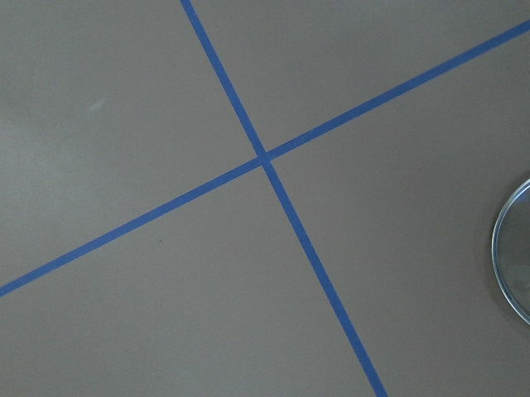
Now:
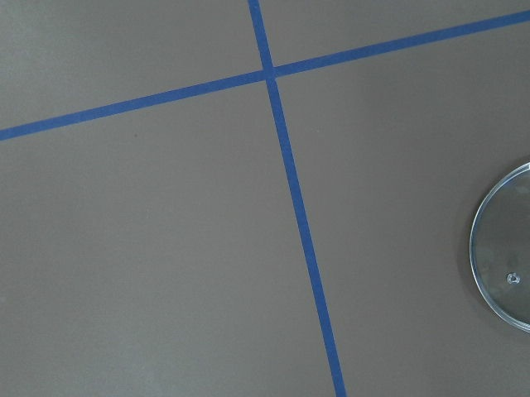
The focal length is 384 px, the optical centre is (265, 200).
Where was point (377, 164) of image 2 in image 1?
[383, 215]
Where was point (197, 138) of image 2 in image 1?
[213, 231]
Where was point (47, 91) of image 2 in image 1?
[78, 221]
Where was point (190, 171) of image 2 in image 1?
[214, 262]
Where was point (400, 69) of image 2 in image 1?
[380, 124]
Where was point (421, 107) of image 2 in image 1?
[410, 153]
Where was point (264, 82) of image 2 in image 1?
[261, 167]
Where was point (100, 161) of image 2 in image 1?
[133, 272]
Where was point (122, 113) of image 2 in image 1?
[144, 225]
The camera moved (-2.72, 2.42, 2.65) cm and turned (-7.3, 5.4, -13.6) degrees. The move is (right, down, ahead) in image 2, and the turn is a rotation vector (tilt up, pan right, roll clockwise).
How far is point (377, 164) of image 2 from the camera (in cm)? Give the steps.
Same point in image 1: (383, 215)
Lens distortion: small
Corrected for the turn = (383, 215) rotated by (7.3, -5.4, 13.6) degrees = (344, 189)
Shift in x = 344 − 377 = -33 px
Pixels from centre = 344 − 265 = 79 px
Depth = (focal length × move right − pixels from centre × move ahead) / shift = (384 × (-2.72) − 79 × 2.65) / (-33) = (-1044.48 − 209.35) / (-33) = -1253.83 / (-33) = 38.0 cm
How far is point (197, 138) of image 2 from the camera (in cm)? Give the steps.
Same point in image 1: (213, 231)
Lens distortion: small
Corrected for the turn = (213, 231) rotated by (7.3, -5.4, 13.6) degrees = (176, 165)
Shift in y = 165 − 138 = 27 px
Pixels from centre = 165 − 200 = -35 px
Depth = (focal length × move down − pixels from centre × move ahead) / shift = (384 × 2.42 − (-35) × 2.65) / 27 = (929.28 − (-92.75)) / 27 = 1022.03 / 27 = 37.9 cm
